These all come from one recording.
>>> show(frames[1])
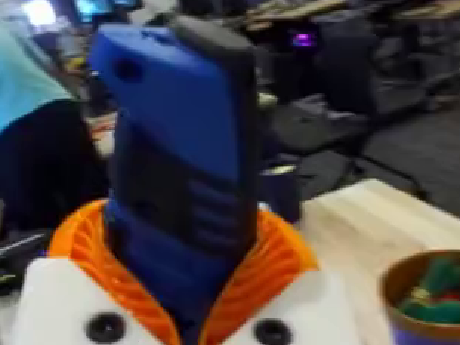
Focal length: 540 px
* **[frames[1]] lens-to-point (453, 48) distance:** 15.8 feet.
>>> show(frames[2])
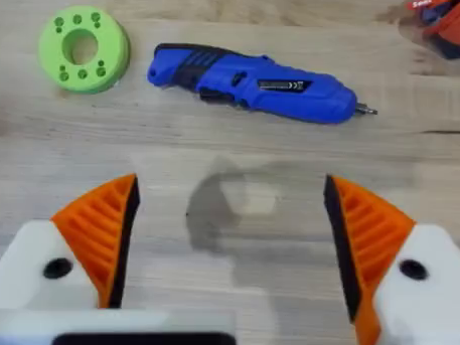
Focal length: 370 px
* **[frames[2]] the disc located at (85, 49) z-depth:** 1.3 feet.
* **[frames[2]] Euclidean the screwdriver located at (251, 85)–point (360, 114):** 0.4 feet.
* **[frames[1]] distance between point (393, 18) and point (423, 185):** 6.6 feet.
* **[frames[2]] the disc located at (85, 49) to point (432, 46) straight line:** 1.2 feet.
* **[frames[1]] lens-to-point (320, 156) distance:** 11.9 feet.
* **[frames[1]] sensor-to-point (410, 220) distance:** 3.0 feet.
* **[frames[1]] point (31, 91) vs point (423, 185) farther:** Point (423, 185).
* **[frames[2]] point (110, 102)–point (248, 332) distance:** 0.9 feet.
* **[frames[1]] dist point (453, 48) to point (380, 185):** 13.8 feet.
